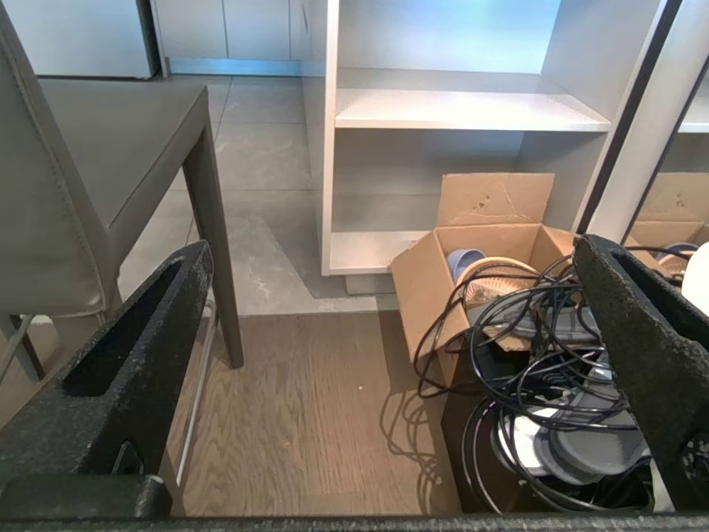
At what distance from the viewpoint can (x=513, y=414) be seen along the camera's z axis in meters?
0.582

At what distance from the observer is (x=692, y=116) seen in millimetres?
979

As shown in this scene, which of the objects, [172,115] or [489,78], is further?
[489,78]

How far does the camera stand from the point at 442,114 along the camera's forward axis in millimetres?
911

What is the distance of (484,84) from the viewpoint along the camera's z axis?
1.067m

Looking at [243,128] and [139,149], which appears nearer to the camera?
[139,149]

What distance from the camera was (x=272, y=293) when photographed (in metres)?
1.142

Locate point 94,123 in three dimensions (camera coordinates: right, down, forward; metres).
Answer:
(-0.275, -0.151, 0.507)

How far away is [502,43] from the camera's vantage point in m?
1.116

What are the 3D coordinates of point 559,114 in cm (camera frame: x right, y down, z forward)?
(40.9, -30.2, 94.6)

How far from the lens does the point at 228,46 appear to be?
235.2 centimetres

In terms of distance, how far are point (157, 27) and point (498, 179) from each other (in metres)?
2.024

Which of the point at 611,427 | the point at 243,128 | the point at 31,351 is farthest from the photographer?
the point at 243,128

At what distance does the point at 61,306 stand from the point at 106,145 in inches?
7.95

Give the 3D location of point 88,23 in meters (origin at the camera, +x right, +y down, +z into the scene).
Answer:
(-1.190, -1.088, 2.141)

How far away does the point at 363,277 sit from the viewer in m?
1.146

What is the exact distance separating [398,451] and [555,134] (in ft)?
2.603

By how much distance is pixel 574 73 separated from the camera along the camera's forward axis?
1023 millimetres

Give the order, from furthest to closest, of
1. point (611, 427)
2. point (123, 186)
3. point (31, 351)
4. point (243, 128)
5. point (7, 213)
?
point (243, 128), point (31, 351), point (611, 427), point (123, 186), point (7, 213)

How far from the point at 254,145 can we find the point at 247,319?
930 mm

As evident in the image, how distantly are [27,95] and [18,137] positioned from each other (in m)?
0.024

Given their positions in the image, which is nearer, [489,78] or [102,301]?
[102,301]

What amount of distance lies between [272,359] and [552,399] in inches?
22.84
